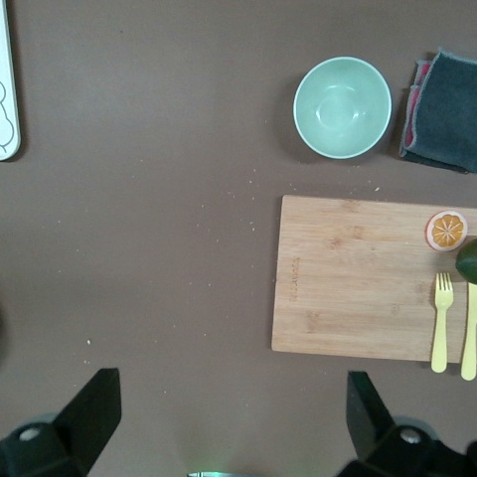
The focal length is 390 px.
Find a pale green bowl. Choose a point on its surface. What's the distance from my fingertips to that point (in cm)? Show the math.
Where the fingertips would meet: at (237, 380), depth ≈ 16.4 cm
Pale green bowl: at (343, 96), depth ≈ 50.1 cm
Ahead = object depth - fingertip depth = 50.1 - 16.4 = 33.7 cm
Right of the fingertips ≈ 11.6 cm
Down from the fingertips ≈ -24.7 cm
Straight-line distance = sqrt(ahead^2 + right^2 + down^2) = sqrt(33.7^2 + 11.6^2 + (-24.7)^2) = 43.4 cm
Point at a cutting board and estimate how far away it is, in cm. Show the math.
Pixel: (358, 265)
Edge pixels: (276, 273), (465, 285)
Span in pixels = sqrt((465 - 276)^2 + (285 - 273)^2) = 189 px
True span ≈ 27.5 cm
Distance from the camera = focal length * true span / span in pixels = 390 * 27.5 / 189 = 56.7 cm
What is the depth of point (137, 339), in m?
0.607
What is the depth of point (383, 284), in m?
0.559
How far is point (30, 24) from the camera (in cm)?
51.2
